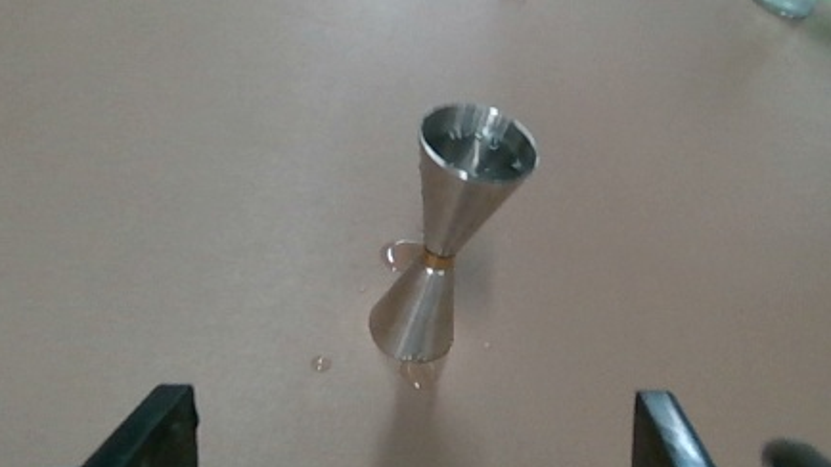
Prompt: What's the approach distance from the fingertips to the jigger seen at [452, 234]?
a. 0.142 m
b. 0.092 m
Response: a

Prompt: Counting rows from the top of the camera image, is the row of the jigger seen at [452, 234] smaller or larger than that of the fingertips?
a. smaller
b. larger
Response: a

